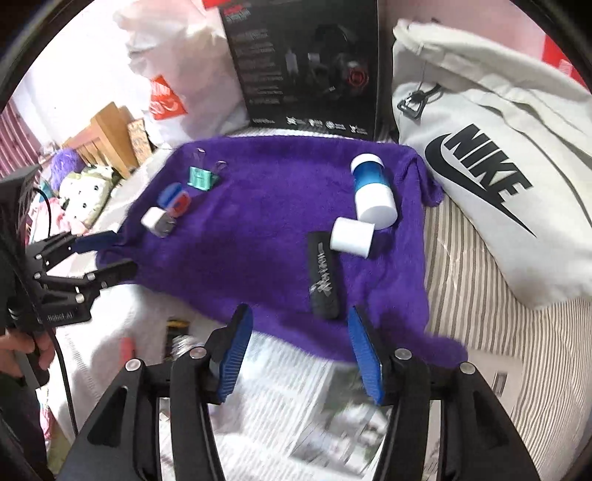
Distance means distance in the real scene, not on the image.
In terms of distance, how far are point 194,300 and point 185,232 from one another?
88 mm

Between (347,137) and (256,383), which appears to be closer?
(256,383)

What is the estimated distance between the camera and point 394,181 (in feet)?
0.709

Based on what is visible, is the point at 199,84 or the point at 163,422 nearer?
the point at 163,422

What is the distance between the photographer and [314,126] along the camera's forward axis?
0.306 m

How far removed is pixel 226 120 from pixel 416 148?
11.85 inches

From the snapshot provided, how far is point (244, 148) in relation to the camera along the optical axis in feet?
0.898

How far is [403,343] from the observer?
12.2 centimetres

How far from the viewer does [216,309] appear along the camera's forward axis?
0.179 m

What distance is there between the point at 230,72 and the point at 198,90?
61 mm

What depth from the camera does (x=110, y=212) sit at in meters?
0.307

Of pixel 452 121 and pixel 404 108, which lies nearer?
pixel 452 121

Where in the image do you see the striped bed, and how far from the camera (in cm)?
(474, 296), 16.3 cm

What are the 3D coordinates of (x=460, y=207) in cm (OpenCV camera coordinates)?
(17.2, -4.8, 19.8)

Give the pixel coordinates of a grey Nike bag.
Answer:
[493, 156]

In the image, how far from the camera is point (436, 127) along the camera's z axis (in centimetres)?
18.1

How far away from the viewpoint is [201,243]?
225mm

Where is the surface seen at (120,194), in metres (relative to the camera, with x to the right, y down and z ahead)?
(-0.352, -0.111, 0.330)

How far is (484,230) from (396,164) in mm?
117
